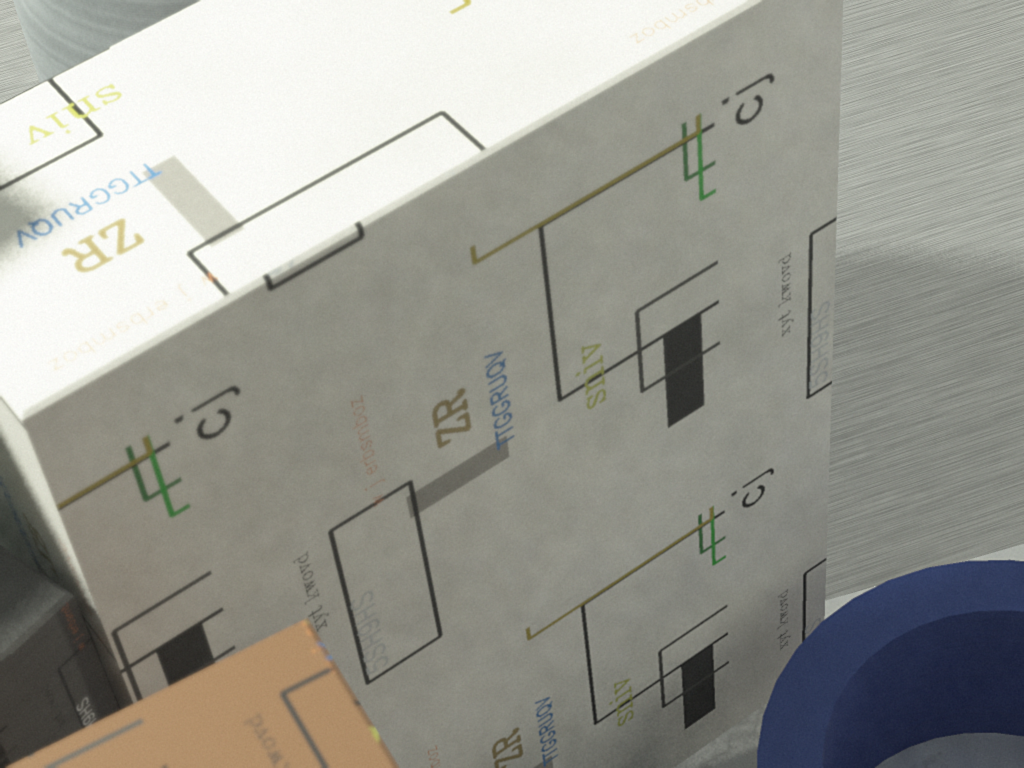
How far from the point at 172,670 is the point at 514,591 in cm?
7.6

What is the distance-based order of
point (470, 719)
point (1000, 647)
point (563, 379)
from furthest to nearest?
point (1000, 647) > point (470, 719) > point (563, 379)

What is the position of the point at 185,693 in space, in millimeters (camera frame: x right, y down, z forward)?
(-43, 41, 296)

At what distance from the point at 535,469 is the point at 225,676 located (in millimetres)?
114

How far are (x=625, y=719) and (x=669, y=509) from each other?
0.206ft

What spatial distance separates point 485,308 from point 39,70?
0.358 feet

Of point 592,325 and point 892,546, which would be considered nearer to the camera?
point 592,325

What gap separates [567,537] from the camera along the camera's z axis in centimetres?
42.1

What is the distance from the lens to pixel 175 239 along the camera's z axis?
1.100 ft

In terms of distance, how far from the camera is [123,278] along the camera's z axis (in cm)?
33.1

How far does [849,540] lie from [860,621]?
2.99 inches

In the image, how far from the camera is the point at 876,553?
544 millimetres

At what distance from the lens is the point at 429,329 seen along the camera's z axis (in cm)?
35.9

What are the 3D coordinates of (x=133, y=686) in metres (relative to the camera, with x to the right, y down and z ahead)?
(-0.062, 0.049, 0.368)

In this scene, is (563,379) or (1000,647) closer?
(563,379)

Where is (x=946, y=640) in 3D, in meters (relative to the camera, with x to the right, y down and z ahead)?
(0.092, 0.054, 0.478)

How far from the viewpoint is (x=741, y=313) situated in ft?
1.351

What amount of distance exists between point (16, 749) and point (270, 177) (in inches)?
3.90

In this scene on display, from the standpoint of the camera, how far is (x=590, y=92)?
1.144 ft

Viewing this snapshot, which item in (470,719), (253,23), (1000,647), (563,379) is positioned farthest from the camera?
(1000,647)

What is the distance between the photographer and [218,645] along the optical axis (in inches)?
14.77

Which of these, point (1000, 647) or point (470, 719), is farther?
point (1000, 647)

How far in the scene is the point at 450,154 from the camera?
342 millimetres
